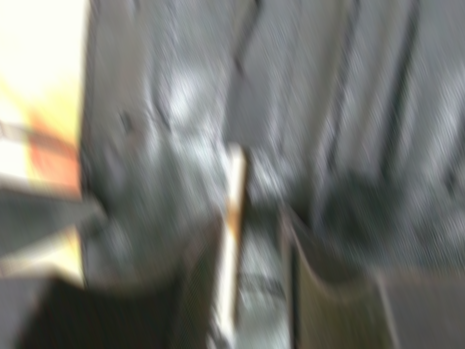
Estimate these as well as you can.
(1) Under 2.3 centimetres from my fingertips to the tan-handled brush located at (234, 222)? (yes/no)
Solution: Yes
